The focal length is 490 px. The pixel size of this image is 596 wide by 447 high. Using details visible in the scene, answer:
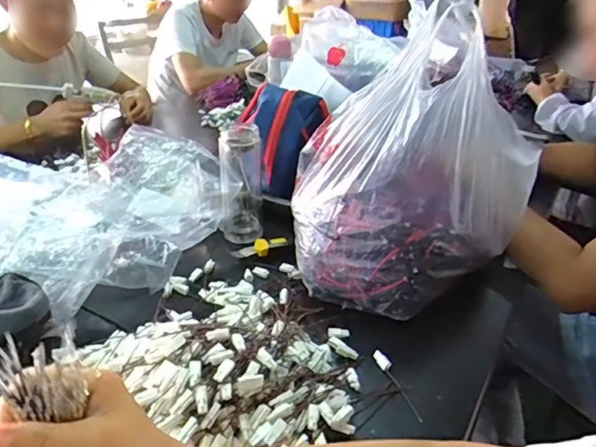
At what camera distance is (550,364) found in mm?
877

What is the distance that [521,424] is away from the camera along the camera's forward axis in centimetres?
111.9

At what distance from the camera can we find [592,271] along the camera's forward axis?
0.700 m

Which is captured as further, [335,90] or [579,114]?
[579,114]

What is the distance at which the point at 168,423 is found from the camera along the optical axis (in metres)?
0.451

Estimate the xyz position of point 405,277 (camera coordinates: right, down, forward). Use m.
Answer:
(0.133, 0.066, 0.608)

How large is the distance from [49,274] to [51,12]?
78.9 centimetres

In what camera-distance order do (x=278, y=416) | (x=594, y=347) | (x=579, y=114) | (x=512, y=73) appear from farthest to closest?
1. (x=512, y=73)
2. (x=579, y=114)
3. (x=594, y=347)
4. (x=278, y=416)

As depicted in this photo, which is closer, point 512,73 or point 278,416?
point 278,416

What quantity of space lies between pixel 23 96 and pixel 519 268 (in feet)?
4.067

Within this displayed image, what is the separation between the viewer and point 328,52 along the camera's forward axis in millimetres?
998

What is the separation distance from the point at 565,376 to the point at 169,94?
1.693 m

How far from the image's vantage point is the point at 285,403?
483 mm

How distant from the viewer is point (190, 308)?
0.641 metres

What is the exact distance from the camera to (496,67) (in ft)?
5.486

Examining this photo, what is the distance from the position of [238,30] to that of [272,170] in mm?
1417

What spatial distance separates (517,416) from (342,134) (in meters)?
0.811

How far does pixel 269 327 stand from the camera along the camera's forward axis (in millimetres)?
587

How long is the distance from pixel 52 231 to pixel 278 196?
0.351 metres

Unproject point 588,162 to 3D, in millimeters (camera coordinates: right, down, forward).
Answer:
(615, -129, 1046)

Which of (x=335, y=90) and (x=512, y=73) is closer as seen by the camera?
(x=335, y=90)

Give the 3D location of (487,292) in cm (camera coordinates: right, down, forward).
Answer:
(26.9, 9.7, 70.3)

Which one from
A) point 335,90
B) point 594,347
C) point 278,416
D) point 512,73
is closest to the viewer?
point 278,416
